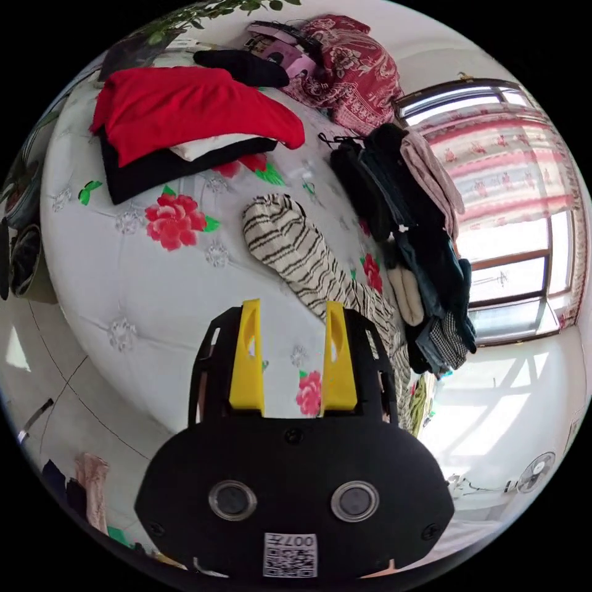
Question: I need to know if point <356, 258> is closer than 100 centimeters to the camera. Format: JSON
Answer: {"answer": true}

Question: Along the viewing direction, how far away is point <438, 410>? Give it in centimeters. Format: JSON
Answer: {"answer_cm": 139.9}

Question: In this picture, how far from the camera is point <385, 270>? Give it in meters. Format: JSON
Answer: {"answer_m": 0.655}

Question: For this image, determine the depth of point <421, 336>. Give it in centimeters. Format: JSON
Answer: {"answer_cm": 64.1}

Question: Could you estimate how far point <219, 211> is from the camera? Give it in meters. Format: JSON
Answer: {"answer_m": 0.242}

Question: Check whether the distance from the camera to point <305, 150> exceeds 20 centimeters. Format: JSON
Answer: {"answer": true}

